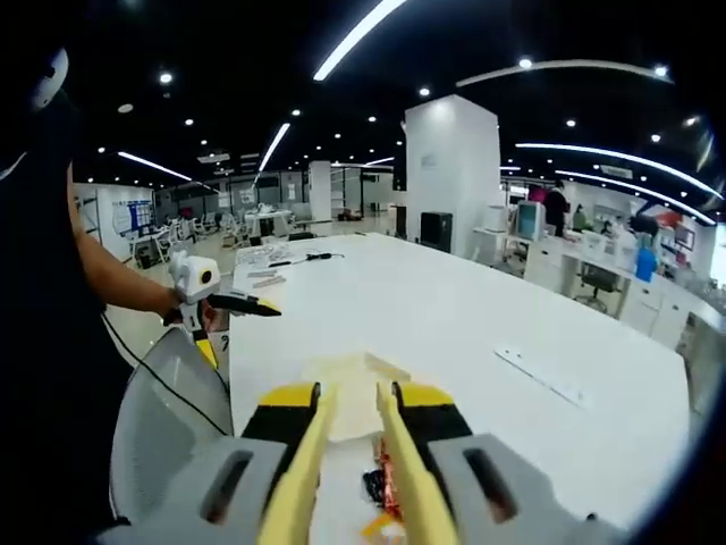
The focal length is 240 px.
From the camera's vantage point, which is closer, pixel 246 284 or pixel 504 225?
pixel 246 284

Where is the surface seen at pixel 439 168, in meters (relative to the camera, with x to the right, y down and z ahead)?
(1.078, -1.467, 2.806)

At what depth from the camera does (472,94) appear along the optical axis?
7.622 feet

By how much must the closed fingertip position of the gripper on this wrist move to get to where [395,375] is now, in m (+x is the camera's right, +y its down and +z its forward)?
(0.059, 0.129, 0.302)

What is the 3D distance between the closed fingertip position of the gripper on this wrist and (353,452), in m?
0.26

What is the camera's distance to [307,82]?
2.32m

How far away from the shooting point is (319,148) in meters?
5.66

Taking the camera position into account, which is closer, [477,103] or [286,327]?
[286,327]

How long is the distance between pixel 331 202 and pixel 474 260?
4.42 meters

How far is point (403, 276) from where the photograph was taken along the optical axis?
3.332ft

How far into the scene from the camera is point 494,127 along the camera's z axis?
2.62 m

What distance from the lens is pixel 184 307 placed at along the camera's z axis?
31.2 cm

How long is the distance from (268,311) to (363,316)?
0.35 metres

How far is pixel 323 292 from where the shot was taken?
2.842 feet

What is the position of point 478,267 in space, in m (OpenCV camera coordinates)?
(0.619, -0.060, 1.127)

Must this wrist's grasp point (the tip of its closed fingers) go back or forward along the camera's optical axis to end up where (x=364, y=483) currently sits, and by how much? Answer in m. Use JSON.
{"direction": "forward", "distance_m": 0.111}

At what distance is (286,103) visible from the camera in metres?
2.91

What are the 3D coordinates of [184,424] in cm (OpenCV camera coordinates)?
(-27.9, 23.2, 25.2)

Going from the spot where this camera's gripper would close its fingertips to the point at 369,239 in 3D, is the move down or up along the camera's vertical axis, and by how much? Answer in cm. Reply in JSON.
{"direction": "up", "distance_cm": 36.1}

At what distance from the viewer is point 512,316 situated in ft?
2.13

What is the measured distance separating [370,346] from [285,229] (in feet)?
17.54

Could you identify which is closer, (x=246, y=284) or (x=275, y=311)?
(x=275, y=311)

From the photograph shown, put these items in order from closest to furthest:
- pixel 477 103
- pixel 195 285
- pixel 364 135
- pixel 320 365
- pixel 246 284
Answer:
1. pixel 195 285
2. pixel 320 365
3. pixel 246 284
4. pixel 477 103
5. pixel 364 135

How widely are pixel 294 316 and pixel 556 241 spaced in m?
2.70

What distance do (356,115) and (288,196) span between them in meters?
3.36

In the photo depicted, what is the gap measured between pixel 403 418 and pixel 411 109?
3.97 meters

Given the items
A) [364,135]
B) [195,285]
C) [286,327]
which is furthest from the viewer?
[364,135]
